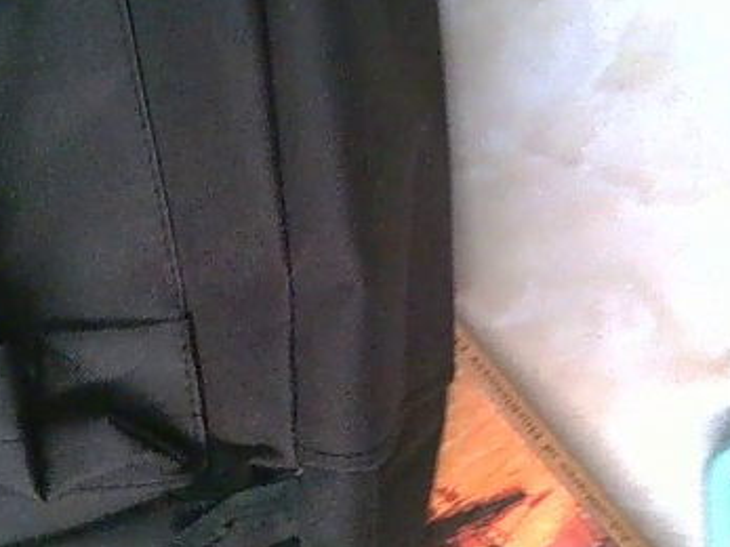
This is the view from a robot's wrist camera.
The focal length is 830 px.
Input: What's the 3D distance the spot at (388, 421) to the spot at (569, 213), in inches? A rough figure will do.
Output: roughly 4 in
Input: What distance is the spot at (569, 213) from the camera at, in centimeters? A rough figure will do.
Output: The spot at (569, 213) sits about 25 cm away.
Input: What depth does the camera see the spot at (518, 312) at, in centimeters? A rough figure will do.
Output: Around 27 cm.
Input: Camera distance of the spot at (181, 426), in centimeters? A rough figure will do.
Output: It's 21 cm away.
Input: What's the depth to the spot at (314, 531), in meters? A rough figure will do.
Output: Around 0.19 m.
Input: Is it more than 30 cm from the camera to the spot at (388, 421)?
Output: no
